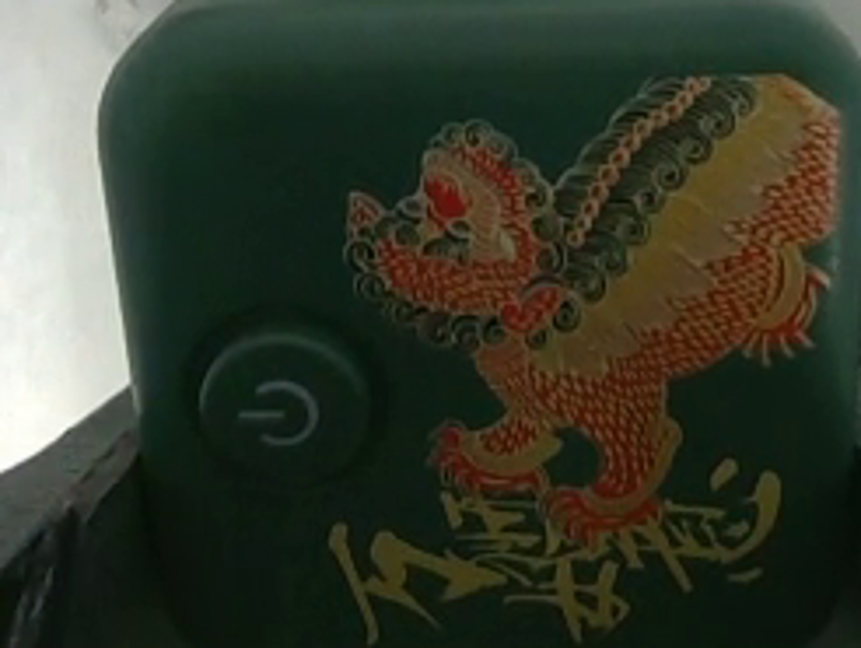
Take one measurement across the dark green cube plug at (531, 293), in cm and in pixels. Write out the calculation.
Physical span ≈ 5.5 cm
Opposite edges: (123, 302), (858, 286)
Span in the image = √((858 − 123)² + (302 − 286)²) = 735 px
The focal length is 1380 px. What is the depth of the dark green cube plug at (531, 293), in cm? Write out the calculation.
Depth = focal length × physical span / span in the image = 1380 × 5.5 / 735 = 10.3 cm
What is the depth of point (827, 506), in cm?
10.8
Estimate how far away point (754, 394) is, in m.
0.104
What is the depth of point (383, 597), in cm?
10.9
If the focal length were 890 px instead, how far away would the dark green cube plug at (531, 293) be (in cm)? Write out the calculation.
Depth = focal length × physical span / span in the image = 890 × 5.5 / 735 = 6.7 cm
